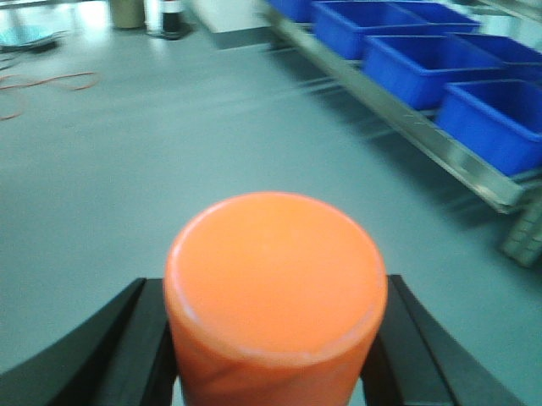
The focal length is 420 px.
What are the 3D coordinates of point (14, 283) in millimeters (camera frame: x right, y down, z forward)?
(-796, 317, 1373)

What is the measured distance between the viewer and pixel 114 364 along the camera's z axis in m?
0.09

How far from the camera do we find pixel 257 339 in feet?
0.27

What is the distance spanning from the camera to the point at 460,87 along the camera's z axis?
4.853 ft

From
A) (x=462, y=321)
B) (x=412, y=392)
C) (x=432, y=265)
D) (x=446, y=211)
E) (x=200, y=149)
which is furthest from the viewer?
(x=200, y=149)

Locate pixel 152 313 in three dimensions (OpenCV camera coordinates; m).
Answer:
(-0.028, 0.033, 0.108)

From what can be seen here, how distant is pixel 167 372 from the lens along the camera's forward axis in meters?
0.10

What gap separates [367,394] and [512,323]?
1.47 m

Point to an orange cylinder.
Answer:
[276,278]

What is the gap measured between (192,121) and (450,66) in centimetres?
123.1

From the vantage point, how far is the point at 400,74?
1.64 m

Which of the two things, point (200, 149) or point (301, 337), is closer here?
point (301, 337)

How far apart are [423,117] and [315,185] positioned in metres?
0.51

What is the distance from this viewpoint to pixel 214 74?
8.347 ft

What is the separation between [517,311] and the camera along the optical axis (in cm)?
135.2

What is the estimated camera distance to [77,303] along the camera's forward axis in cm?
133.0

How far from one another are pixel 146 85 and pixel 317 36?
992 mm

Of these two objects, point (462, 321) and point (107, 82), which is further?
point (107, 82)
